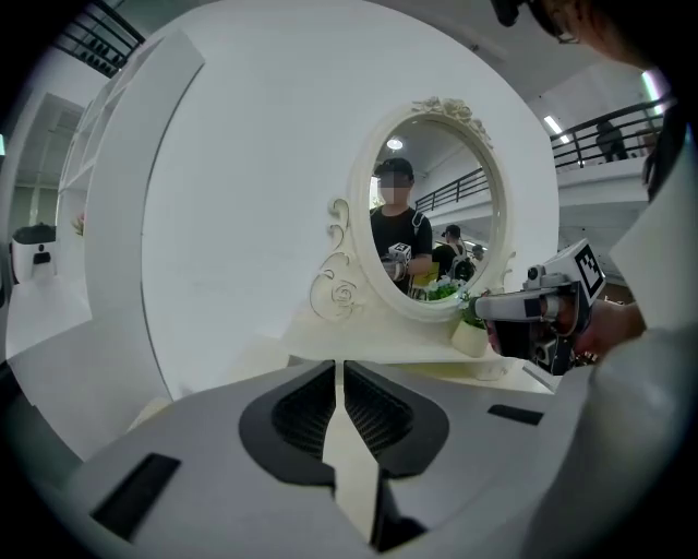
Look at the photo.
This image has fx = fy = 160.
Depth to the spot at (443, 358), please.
13.6 in.

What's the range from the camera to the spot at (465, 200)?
16.9 in.

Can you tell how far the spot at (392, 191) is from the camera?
16.0 in.

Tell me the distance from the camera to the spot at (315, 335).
14.6 in.

